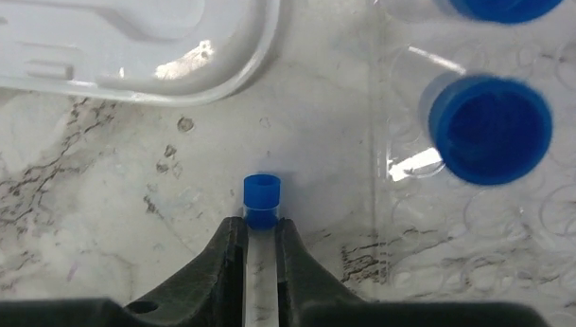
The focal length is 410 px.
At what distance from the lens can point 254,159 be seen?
0.477 ft

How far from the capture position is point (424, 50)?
0.130m

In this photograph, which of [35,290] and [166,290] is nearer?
[166,290]

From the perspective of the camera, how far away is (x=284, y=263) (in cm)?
9.9

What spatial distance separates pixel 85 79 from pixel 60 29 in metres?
0.016

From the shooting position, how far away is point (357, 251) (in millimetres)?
151

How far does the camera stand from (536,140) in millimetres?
126

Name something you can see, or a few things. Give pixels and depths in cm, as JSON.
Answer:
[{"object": "blue cap", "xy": [261, 190], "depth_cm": 14.0}]

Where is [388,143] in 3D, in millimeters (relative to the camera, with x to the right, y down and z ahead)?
(34, -7, 139)

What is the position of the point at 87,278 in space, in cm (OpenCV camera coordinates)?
(-8.4, 4.8, 16.8)

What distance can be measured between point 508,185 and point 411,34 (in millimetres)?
60

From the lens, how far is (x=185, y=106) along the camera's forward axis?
0.143m

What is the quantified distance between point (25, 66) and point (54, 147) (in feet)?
0.110

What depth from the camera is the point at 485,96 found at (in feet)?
0.418

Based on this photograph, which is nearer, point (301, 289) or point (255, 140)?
point (301, 289)

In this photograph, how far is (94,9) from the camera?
0.123 meters

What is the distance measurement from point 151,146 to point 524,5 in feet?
0.415
